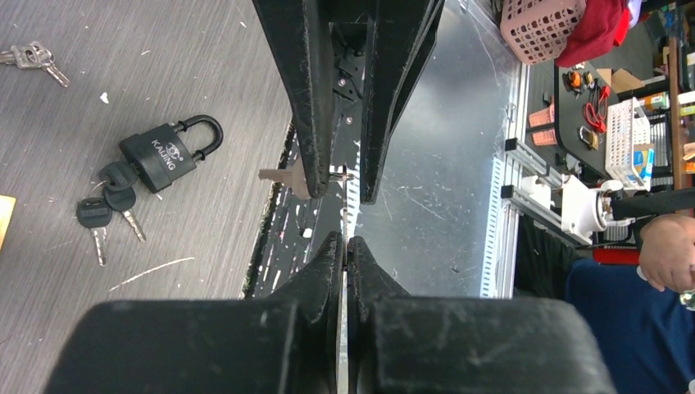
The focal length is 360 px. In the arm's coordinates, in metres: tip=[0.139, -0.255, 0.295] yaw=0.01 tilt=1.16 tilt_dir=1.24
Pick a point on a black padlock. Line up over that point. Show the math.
Black padlock: at (155, 152)
Where the gripper would land: (183, 252)
Error right in the picture ≈ -0.039 m
Error up in the picture ≈ 0.094 m
Picture right, in the arm's axes = (cos(yaw), sin(yaw)) = (cos(0.01), sin(0.01)) = (1.000, 0.010)
Picture up, in the arm's axes = (-sin(yaw), cos(yaw)) = (-0.010, 1.000)
Move = error right × picture right + error up × picture up = -0.039 × (1.000, 0.010) + 0.094 × (-0.010, 1.000) = (-0.040, 0.094) m
Target = tip + move = (0.139, -0.255) + (-0.040, 0.094) = (0.099, -0.161) m
Length of the move = √((-0.040)² + 0.094²) = 0.102 m
Lined up already (within 0.02 m)? 0.102 ≥ 0.02, so no
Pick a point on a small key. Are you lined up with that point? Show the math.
Small key: at (95, 213)
Where the gripper would land: (183, 252)
Error right in the picture ≈ -0.081 m
Error up in the picture ≈ 0.034 m
Picture right, in the arm's axes = (cos(yaw), sin(yaw)) = (cos(0.01), sin(0.01)) = (1.000, 0.010)
Picture up, in the arm's axes = (-sin(yaw), cos(yaw)) = (-0.010, 1.000)
Move = error right × picture right + error up × picture up = -0.081 × (1.000, 0.010) + 0.034 × (-0.010, 1.000) = (-0.081, 0.033) m
Target = tip + move = (0.139, -0.255) + (-0.081, 0.033) = (0.058, -0.222) m
Length of the move = √((-0.081)² + 0.033²) = 0.087 m
Lined up (within 0.02 m)? 0.087 ≥ 0.02, so no
